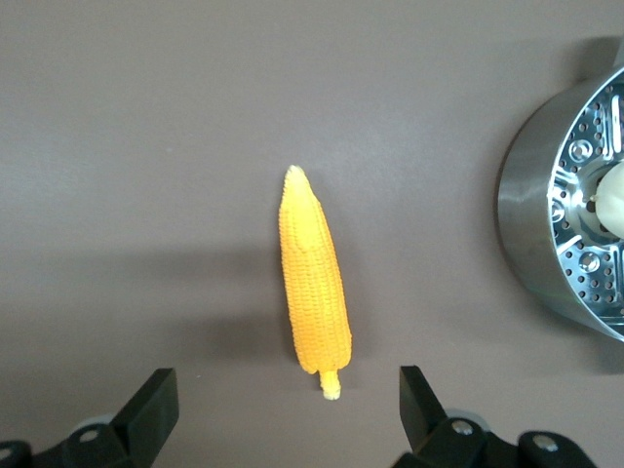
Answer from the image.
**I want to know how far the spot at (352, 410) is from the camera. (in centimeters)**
Somewhere near 35 centimeters.

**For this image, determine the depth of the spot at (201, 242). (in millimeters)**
341 millimeters from the camera.

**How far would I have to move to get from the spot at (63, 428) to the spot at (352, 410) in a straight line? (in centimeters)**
roughly 27 centimeters

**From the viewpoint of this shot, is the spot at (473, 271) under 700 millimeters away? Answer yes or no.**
yes

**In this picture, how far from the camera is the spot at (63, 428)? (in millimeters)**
I'd estimate 350 millimeters.

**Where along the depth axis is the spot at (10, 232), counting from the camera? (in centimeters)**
I'd say 34 centimeters.

